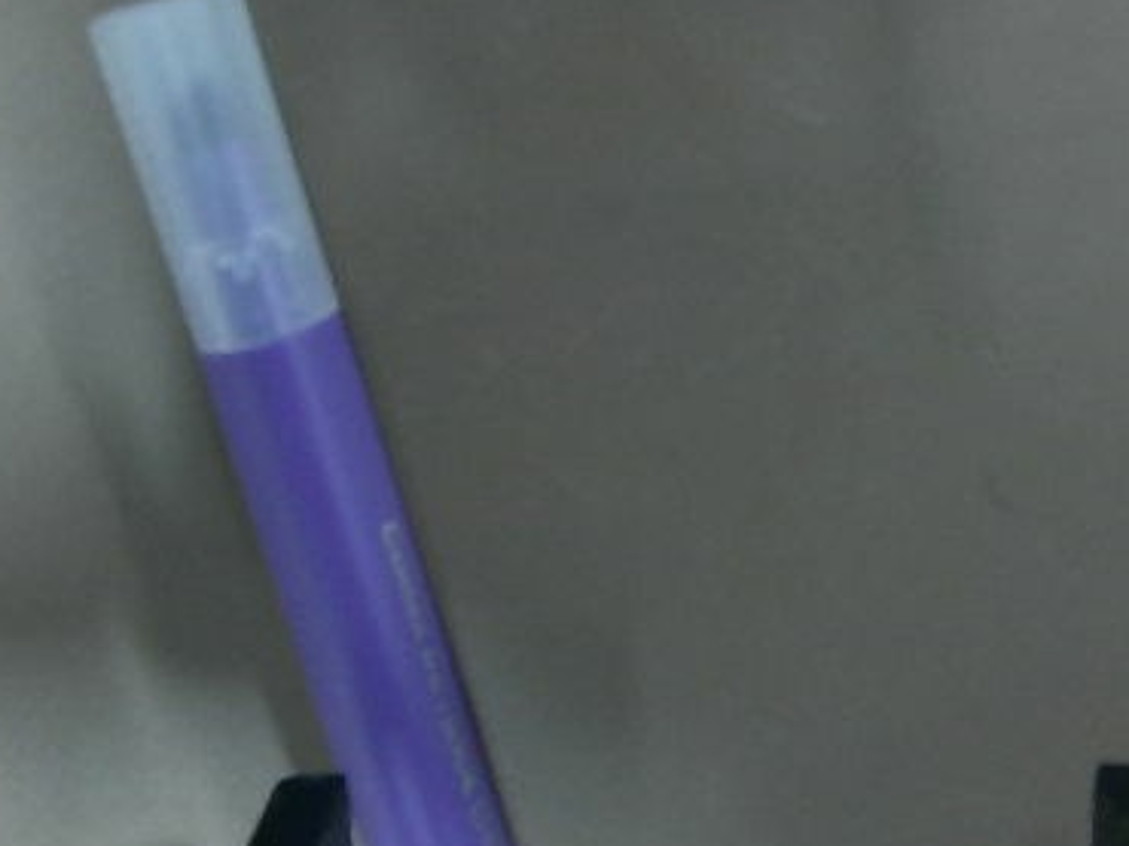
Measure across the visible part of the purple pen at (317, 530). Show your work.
True size: about 1.6 cm
Edges: (265, 548), (401, 502)
Size in pixels = sqrt((401 - 265)^2 + (548 - 502)^2) = 144 px
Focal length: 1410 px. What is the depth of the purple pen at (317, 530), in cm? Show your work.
Distance from the camera = focal length * true size / size in pixels = 1410 * 1.6 / 144 = 15.7 cm
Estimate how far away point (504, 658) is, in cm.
16.5
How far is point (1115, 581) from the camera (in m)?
0.176
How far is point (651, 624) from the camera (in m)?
0.167
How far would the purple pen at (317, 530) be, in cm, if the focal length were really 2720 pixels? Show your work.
Distance from the camera = focal length * true size / size in pixels = 2720 * 1.6 / 144 = 30.2 cm
